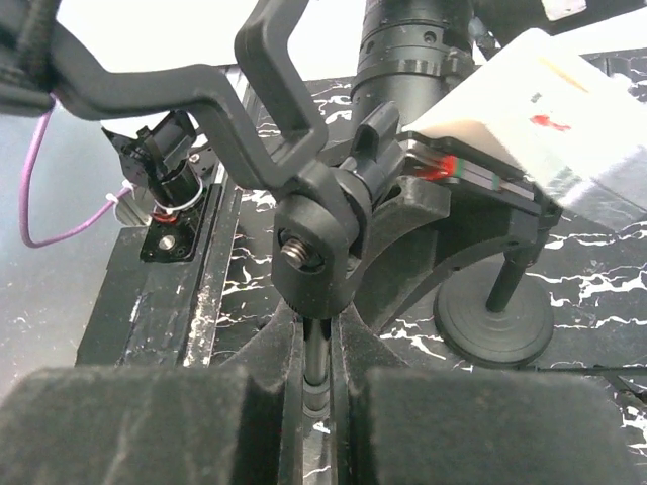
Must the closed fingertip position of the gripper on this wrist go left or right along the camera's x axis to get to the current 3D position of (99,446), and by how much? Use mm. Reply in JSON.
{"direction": "left", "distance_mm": 16}

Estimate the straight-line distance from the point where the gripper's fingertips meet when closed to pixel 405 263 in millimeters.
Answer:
56

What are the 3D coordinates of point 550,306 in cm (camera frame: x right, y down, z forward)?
(21.6, 5.7, 37.5)

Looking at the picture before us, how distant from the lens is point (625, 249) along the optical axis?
16.16 inches

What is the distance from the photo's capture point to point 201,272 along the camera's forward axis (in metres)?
0.475

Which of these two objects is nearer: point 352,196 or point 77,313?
point 352,196

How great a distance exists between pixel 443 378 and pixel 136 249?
526mm

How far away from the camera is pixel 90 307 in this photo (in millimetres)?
462

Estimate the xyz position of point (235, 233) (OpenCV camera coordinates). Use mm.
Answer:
(-111, -16, 496)

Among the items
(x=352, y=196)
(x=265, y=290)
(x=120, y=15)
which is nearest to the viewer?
(x=352, y=196)

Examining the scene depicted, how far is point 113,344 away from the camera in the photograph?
431 millimetres

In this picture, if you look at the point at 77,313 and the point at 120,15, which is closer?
the point at 77,313

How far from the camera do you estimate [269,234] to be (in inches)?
19.13

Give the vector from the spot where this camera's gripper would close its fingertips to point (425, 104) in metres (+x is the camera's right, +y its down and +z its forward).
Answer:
(0.044, -0.080, 0.018)

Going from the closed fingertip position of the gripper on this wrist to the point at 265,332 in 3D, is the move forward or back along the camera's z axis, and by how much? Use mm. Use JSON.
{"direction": "back", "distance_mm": 48}

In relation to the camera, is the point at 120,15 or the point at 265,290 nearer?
the point at 265,290

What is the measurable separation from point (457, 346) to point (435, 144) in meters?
0.275

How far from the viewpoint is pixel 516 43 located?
122 mm

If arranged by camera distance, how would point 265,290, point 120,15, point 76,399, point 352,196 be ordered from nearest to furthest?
point 76,399, point 352,196, point 265,290, point 120,15

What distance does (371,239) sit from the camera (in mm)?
158

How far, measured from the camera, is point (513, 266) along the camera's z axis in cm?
30.5

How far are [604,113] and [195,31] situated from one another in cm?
70.8

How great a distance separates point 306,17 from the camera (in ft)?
2.062

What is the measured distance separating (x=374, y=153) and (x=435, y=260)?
8.8 centimetres

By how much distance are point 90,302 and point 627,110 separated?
52.0 centimetres

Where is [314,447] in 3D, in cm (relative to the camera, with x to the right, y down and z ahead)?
(-0.8, 17.6, 34.7)

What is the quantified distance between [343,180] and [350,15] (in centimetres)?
62.4
